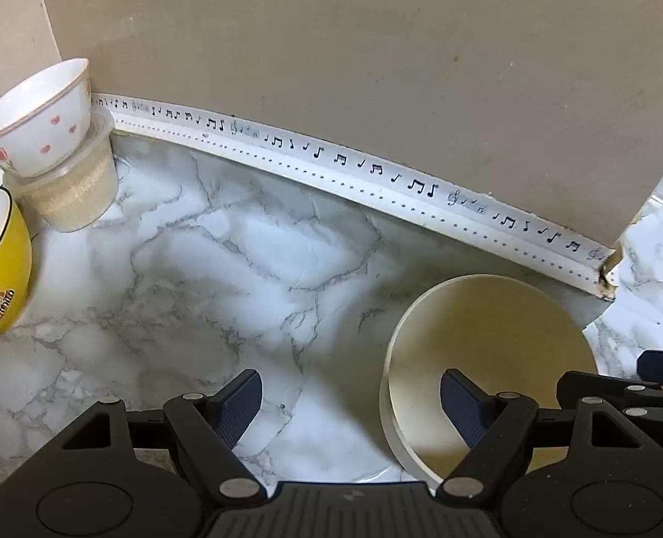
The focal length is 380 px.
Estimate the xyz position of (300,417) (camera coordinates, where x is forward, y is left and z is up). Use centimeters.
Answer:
(20.1, 1.8, -8.3)

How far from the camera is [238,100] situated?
23.0 centimetres

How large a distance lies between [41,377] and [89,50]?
0.271 meters

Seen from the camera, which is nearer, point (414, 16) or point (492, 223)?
point (414, 16)

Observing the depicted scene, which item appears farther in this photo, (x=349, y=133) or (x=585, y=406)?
(x=349, y=133)

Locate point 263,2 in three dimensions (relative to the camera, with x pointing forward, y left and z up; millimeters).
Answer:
(165, 38, 143)

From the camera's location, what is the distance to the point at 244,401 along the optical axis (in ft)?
0.395

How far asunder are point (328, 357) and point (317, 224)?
9.5 centimetres

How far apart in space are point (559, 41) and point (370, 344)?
0.635ft

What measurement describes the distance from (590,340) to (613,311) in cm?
4.3

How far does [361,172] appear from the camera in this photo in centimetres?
22.9

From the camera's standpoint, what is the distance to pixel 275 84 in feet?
0.683

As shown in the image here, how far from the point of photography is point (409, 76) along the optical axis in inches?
6.61

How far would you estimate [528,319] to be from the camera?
0.581ft

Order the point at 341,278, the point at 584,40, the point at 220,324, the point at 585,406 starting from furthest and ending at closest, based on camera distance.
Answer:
1. the point at 341,278
2. the point at 220,324
3. the point at 584,40
4. the point at 585,406

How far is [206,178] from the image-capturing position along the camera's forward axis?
283 millimetres

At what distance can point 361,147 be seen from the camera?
0.218m

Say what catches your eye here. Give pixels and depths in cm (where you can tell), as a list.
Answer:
- cream bowl [499, 333]: 18.5 cm
- marble-patterned counter [163, 282]: 25.4 cm
- clear plastic tub [76, 190]
